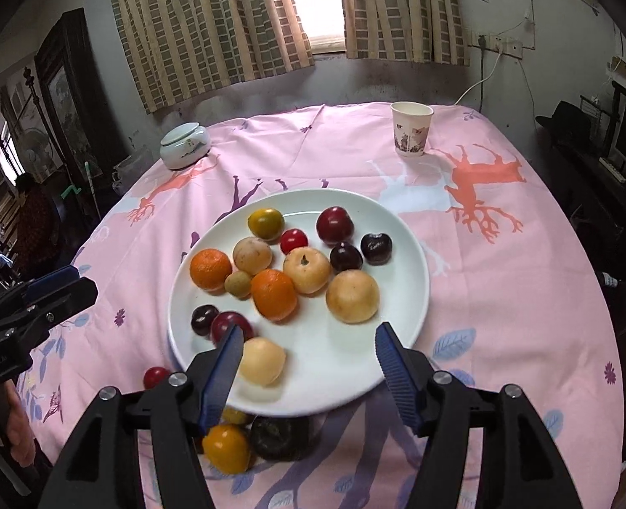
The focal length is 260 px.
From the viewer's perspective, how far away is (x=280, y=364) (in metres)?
0.19

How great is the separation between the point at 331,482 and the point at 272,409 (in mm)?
77

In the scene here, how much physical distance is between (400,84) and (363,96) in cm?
17.4

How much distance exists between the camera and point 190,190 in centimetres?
43.7

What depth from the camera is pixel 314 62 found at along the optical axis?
0.87m

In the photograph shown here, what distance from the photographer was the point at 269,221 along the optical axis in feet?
0.93

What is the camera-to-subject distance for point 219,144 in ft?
1.95

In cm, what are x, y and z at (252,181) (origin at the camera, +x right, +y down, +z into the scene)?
(-10.3, -12.4, 42.0)

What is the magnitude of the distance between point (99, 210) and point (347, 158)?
1.81 m

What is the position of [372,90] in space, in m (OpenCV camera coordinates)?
(0.254, -0.702, 0.925)

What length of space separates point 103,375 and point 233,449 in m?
0.22

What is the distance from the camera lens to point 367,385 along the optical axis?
0.511 ft

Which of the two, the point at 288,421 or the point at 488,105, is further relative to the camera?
the point at 488,105

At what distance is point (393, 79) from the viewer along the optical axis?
86.4cm

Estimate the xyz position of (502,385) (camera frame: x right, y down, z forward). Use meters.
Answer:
(0.157, 0.107, 0.151)

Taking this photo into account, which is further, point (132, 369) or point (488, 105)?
point (488, 105)

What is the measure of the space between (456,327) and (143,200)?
618 millimetres

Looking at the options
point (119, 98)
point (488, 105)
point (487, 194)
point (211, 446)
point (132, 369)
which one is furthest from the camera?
point (119, 98)

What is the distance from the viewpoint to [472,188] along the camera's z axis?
0.30 metres

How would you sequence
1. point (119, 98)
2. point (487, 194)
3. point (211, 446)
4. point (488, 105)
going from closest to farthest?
point (211, 446), point (487, 194), point (488, 105), point (119, 98)

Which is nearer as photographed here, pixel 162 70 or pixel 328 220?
pixel 328 220

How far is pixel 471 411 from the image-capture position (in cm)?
6.0

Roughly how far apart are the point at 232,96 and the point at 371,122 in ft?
2.90
